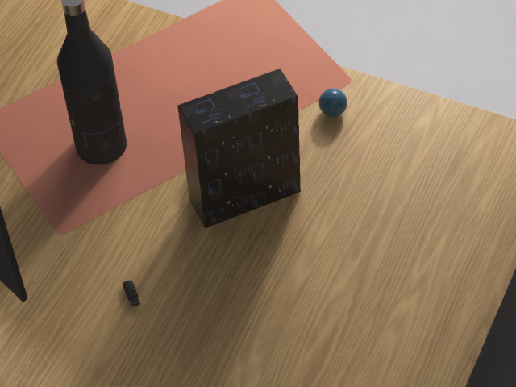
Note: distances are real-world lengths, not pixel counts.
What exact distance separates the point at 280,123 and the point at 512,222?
36.4 cm

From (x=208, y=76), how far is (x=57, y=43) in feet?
0.833

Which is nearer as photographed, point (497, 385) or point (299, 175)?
point (497, 385)

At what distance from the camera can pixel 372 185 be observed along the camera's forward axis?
204.8cm

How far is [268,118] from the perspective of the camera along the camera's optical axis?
189.0cm

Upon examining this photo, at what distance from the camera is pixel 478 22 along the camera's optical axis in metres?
3.491

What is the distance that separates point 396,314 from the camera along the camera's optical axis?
191.1 cm

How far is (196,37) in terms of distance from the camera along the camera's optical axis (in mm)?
2243

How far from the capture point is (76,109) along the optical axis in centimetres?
200.0

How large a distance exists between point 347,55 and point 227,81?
4.250ft

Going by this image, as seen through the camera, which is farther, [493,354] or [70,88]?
[70,88]

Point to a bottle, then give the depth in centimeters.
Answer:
(90, 89), 196.3 centimeters

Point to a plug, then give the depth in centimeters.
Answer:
(131,293), 193.7 centimeters

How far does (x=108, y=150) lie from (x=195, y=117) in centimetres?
24.7

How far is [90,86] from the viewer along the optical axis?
6.423 ft

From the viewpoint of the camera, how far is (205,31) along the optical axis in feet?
7.385

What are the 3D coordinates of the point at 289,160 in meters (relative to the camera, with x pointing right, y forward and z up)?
(0.043, 1.979, 0.045)

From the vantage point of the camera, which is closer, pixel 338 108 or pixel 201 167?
pixel 201 167

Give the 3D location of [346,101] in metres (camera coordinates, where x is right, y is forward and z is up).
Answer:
(0.131, 2.110, 0.137)
